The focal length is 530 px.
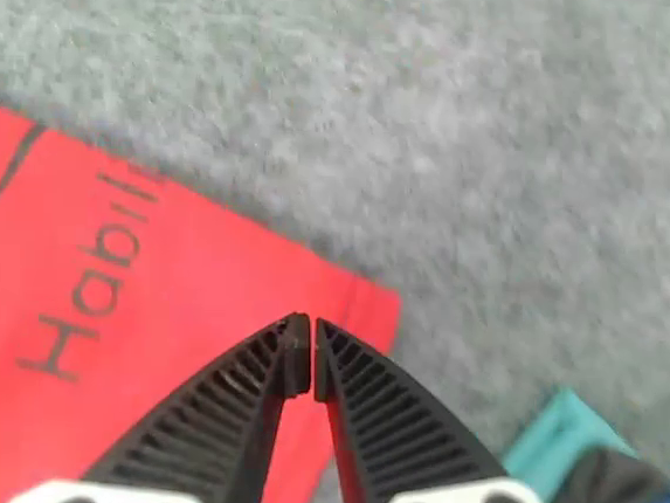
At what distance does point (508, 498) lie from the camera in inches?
2.96

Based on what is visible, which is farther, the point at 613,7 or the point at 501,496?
the point at 613,7

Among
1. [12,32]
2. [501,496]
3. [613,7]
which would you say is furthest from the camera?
[613,7]

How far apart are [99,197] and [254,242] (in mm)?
46

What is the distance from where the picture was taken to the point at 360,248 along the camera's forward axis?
0.17 meters

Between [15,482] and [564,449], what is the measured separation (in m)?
0.17

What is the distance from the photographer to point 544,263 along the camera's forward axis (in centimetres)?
18.5

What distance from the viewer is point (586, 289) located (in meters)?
0.19

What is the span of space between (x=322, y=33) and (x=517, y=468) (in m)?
0.16

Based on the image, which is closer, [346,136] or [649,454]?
[346,136]

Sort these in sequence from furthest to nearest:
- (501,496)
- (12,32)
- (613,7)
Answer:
(613,7)
(12,32)
(501,496)

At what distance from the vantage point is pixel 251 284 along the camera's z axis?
16.6cm

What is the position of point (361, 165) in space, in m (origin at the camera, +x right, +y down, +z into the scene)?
(0.009, -0.028, 0.172)

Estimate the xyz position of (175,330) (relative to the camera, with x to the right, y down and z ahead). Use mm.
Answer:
(-48, 24, 163)

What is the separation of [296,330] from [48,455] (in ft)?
0.30

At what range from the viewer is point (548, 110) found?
18.1 cm

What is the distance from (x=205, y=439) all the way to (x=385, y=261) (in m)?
0.10

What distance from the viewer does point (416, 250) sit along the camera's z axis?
17.7 cm

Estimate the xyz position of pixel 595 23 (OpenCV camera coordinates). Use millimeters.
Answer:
(91, -79, 182)

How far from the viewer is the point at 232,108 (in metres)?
0.16

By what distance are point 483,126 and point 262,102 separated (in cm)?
7.4

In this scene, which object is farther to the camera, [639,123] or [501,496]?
[639,123]

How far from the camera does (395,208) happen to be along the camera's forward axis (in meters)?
0.17
